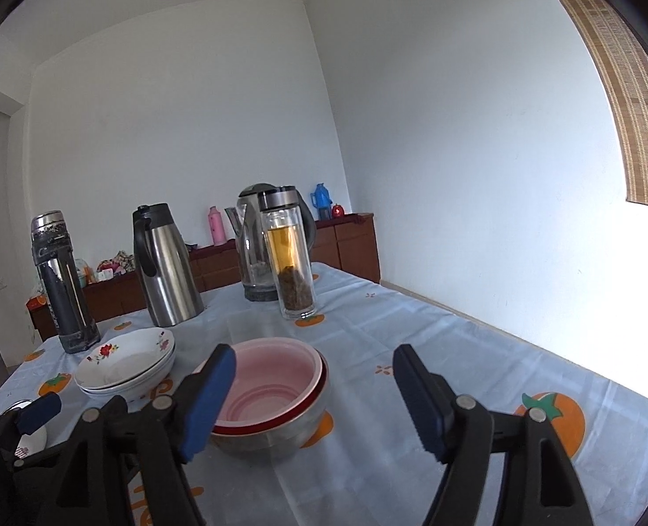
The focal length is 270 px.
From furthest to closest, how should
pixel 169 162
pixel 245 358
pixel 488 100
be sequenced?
pixel 169 162 > pixel 488 100 > pixel 245 358

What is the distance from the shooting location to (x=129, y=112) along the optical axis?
1.888m

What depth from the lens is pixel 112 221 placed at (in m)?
2.015

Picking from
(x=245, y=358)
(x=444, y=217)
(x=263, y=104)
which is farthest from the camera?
(x=263, y=104)

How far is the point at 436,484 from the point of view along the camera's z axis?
0.126 m

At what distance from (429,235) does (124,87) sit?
3344mm

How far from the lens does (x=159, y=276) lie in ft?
1.563

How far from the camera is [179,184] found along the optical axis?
7.310 ft

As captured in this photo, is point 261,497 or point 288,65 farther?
point 288,65

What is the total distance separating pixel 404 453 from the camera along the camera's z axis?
161mm

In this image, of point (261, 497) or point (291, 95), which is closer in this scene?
point (261, 497)

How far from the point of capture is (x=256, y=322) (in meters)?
0.455

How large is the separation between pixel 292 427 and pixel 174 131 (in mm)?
2822

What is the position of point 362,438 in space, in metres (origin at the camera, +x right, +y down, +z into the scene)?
(0.033, 0.143, 0.186)

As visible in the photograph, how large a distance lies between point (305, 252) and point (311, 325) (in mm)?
119

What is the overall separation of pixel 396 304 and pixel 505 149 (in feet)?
4.345

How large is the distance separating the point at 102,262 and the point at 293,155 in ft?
7.375

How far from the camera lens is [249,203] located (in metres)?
0.546

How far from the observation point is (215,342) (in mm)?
400

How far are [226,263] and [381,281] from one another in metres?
1.505

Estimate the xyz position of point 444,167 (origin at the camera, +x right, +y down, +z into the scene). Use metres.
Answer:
(0.803, -0.643, 1.590)

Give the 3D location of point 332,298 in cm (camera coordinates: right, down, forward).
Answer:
(1.7, 6.8, 50.9)
